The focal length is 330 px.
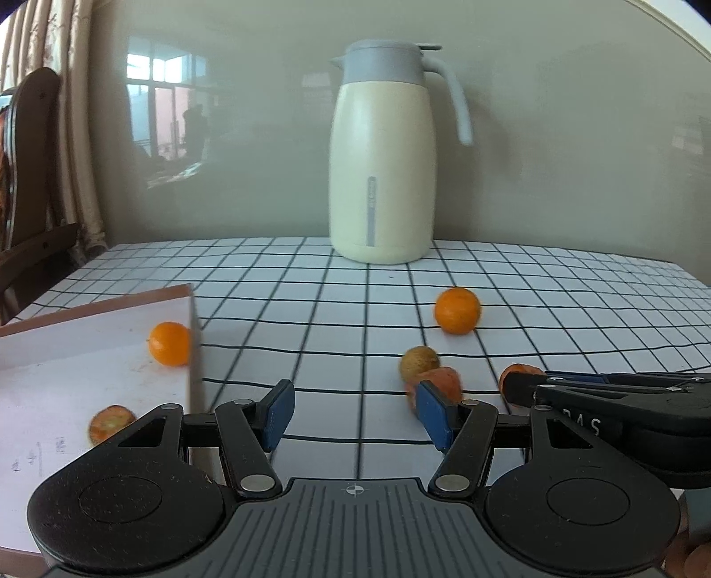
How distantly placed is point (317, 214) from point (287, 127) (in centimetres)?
14.7

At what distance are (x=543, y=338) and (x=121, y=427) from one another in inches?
12.38

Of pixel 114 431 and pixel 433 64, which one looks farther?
pixel 433 64

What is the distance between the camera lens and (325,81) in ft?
1.33

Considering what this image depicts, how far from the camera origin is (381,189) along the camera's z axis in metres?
0.34

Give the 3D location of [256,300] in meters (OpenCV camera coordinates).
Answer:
(-0.096, -0.007, 0.315)

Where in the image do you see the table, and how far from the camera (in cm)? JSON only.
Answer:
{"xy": [578, 285], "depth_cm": 34.7}

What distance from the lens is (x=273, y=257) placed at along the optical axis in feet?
1.36

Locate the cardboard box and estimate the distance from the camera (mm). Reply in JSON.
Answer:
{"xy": [80, 383], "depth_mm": 188}

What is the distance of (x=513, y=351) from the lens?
9.48 inches

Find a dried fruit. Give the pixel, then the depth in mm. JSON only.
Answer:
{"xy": [111, 421], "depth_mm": 138}

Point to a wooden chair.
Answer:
[27,187]

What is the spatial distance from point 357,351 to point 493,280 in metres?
0.20

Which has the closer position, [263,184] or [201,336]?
[201,336]

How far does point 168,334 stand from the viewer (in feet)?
0.67

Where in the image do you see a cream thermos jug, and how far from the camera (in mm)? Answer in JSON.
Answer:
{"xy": [382, 151], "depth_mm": 327}

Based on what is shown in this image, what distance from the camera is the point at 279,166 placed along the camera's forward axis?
46.9 centimetres

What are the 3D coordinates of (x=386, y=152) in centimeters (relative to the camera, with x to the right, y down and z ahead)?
(3.3, -16.5, 32.8)

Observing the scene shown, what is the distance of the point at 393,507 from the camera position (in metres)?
0.05

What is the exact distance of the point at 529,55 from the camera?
0.35 metres

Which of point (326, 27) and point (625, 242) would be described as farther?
point (625, 242)

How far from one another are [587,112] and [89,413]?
2.391 ft
